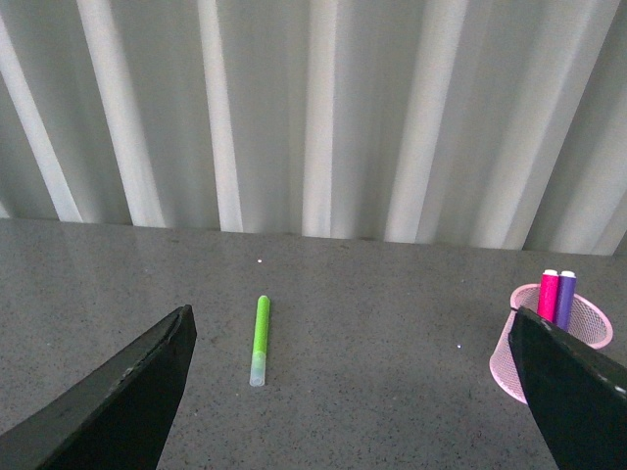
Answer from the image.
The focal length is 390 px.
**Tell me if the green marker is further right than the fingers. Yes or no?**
no

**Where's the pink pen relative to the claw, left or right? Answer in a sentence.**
It's right for the pink pen.

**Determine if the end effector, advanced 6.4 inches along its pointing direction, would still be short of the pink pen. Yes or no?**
yes

